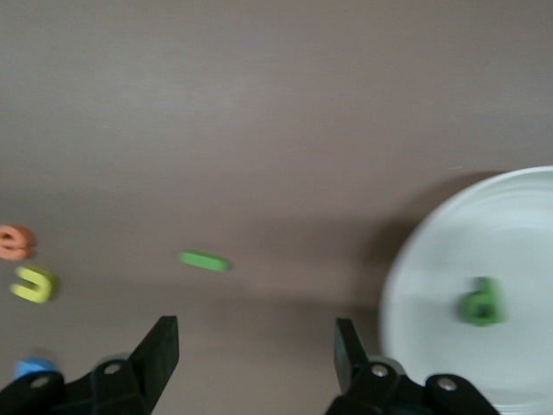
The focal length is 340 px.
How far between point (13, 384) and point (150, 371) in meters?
0.039

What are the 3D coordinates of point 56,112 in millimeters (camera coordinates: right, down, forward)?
(-155, -67, 241)

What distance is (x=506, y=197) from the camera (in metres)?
0.220

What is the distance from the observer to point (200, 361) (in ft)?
0.855

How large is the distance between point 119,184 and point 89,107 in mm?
57

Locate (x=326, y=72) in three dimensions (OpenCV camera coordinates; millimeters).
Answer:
(34, -90, 227)

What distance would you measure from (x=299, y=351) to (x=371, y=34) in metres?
0.228

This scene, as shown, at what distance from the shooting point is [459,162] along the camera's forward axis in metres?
0.229

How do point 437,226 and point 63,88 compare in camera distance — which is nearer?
point 437,226

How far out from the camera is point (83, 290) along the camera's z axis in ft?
0.847

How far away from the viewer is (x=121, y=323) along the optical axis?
260 mm

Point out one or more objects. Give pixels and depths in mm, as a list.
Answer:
- beige plate (526, 242): 228 mm

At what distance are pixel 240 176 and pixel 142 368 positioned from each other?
147 mm

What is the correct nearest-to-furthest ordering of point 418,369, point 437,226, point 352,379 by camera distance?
point 352,379 < point 437,226 < point 418,369

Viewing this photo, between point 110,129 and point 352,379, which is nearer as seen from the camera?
point 352,379

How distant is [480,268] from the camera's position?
0.232m

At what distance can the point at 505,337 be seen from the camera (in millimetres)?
239

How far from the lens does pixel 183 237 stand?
0.248 metres
